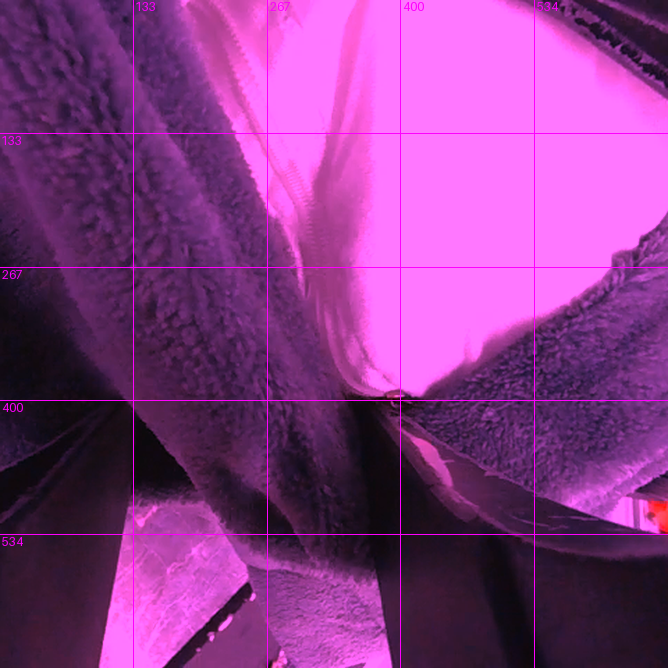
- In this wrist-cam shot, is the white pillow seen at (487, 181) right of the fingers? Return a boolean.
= True
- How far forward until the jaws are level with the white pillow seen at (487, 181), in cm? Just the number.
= 3.4
